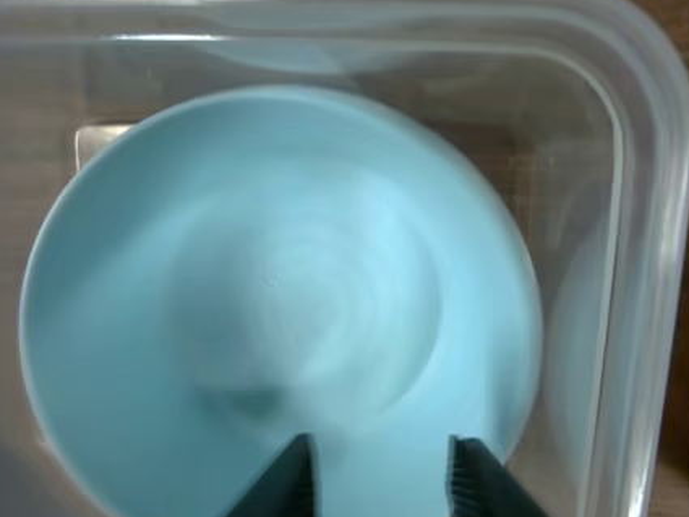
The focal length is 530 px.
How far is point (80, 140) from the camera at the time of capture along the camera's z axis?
19.6 centimetres

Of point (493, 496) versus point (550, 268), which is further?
point (550, 268)

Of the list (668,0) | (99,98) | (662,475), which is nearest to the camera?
(668,0)

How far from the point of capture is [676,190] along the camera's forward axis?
0.475 feet

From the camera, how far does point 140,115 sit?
18.8 cm

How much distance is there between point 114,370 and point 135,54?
106mm

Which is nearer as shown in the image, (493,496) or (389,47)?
(493,496)

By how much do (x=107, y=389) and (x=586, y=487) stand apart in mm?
153

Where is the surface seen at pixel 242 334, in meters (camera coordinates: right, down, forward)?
(-0.029, 0.022, 0.158)

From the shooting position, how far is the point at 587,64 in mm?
145

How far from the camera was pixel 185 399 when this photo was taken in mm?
154

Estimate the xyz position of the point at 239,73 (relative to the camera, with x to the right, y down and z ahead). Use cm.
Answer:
(-3.4, -6.0, 17.5)

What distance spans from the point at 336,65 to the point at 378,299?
0.246ft

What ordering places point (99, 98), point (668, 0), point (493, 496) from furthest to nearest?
point (99, 98) → point (668, 0) → point (493, 496)

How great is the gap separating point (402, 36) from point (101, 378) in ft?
0.418

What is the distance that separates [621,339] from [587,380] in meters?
0.017

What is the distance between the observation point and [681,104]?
141 mm

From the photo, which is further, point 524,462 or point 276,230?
point 524,462

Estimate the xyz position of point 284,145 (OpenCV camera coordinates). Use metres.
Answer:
(-0.015, -0.028, 0.134)

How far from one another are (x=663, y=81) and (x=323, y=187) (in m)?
0.101

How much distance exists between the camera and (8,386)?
0.226 metres

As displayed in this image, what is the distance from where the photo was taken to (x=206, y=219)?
0.148 m

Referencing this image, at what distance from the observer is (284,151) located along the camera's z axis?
13.5 cm
